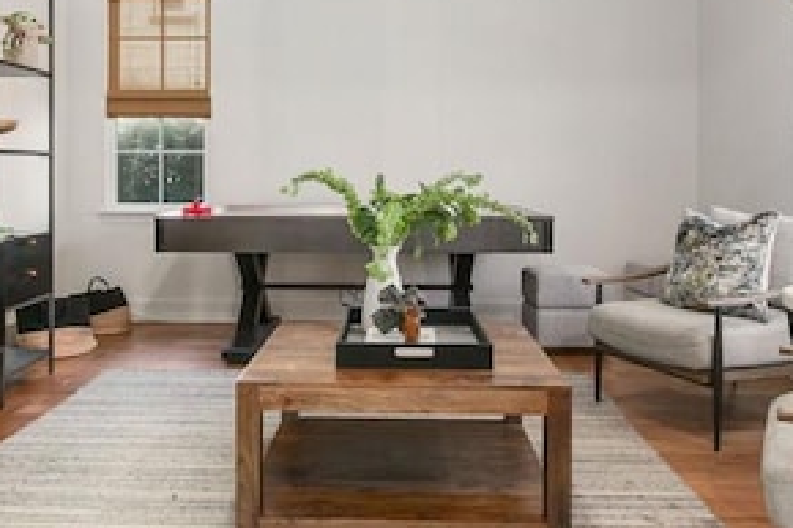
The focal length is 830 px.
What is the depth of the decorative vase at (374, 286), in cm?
258.0
